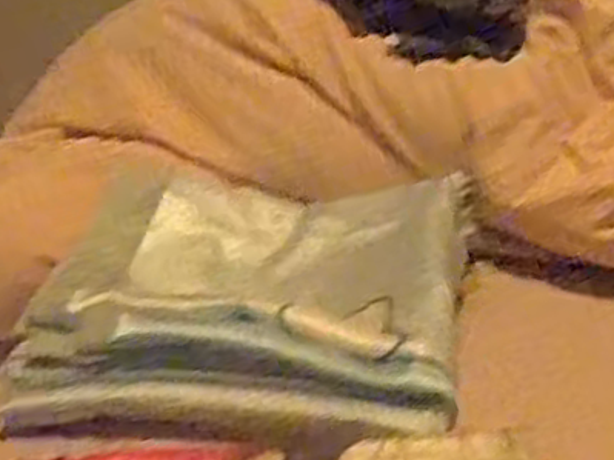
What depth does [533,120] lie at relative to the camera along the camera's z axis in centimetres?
87.1

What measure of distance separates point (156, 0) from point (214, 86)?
106 mm

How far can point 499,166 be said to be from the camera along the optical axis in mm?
878

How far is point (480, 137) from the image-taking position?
2.896 feet

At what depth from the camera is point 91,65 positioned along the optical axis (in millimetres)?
1003

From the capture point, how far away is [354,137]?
0.925 m

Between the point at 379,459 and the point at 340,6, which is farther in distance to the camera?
the point at 340,6

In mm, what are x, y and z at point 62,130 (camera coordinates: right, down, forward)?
(-218, -89, 987)

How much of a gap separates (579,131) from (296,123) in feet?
0.798

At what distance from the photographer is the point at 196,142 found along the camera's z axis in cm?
97.4

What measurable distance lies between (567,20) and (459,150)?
13.7 cm

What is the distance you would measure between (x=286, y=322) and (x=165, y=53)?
35.4 centimetres

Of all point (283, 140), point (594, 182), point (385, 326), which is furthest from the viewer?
point (283, 140)

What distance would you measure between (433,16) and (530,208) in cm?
18.5

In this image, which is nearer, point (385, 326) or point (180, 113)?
point (385, 326)

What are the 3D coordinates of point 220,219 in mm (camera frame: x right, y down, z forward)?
(-71, -9, 901)

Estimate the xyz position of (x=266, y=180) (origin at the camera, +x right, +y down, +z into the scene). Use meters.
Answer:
(-0.034, -0.042, 0.942)

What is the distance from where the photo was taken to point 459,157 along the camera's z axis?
88.9 centimetres

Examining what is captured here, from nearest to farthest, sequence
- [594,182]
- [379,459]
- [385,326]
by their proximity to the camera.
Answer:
[379,459]
[385,326]
[594,182]

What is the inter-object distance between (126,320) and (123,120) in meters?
0.290

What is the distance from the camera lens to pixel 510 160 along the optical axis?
875mm

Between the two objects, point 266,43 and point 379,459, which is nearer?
point 379,459

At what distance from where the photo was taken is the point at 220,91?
0.977m
